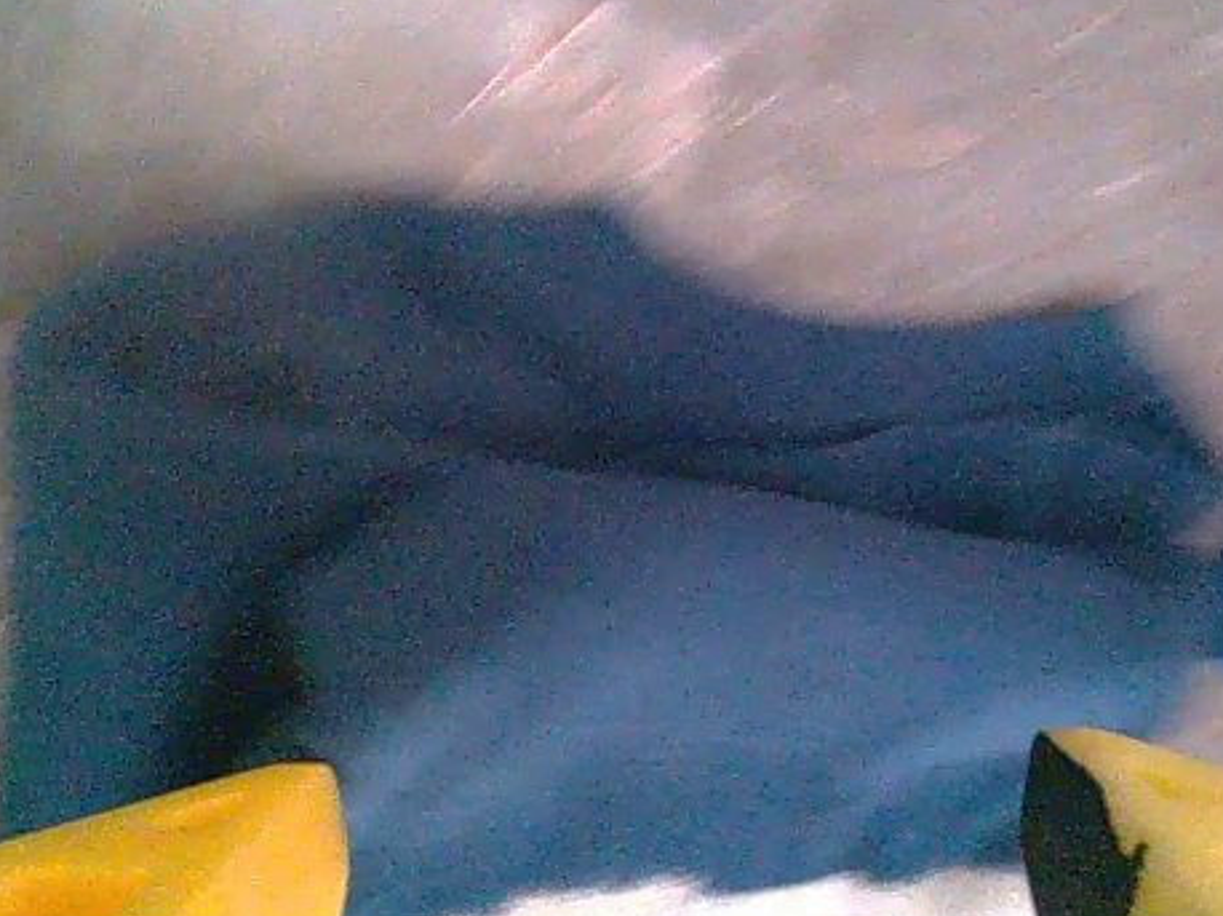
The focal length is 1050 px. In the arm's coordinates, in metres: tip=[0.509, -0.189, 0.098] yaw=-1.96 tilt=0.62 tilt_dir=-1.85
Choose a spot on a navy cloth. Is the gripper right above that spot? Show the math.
Navy cloth: pixel (634, 575)
Where the gripper would land: (429, 534)
Error right in the image ≈ 0.025 m
Error up in the image ≈ -0.011 m
Image right, in the arm's axes = (cos(yaw), sin(yaw)) = (cos(-1.96), sin(-1.96)) = (-0.379, -0.925)
Image up, in the arm's axes = (-sin(yaw), cos(yaw)) = (0.925, -0.379)
Move = error right × image right + error up × image up = 0.025 × (-0.379, -0.925) + (-0.011) × (0.925, -0.379) = (-0.020, -0.019) m
Goal = tip + move = (0.509, -0.189) + (-0.020, -0.019) = (0.489, -0.208) m
Length of the move = √((-0.020)² + (-0.019)²) = 0.028 m
Lined up (within 0.02 m)? 0.028 ≥ 0.02, so no
